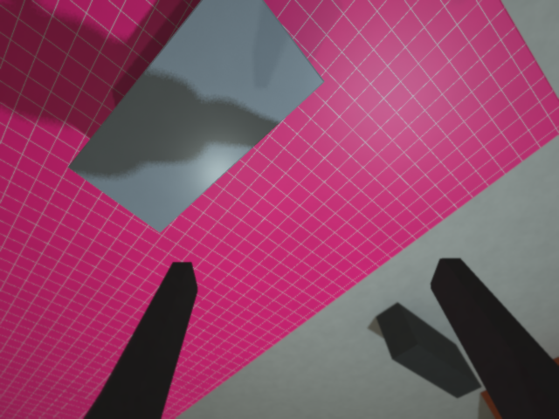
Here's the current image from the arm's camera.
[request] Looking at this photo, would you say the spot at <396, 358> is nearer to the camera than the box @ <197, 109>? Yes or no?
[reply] No.
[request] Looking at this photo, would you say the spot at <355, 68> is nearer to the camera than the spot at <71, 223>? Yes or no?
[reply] Yes.
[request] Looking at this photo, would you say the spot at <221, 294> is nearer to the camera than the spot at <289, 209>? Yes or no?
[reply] No.
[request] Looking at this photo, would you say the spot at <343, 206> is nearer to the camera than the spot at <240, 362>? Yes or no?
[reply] Yes.
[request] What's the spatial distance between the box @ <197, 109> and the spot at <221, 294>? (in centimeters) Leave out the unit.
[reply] 25.8
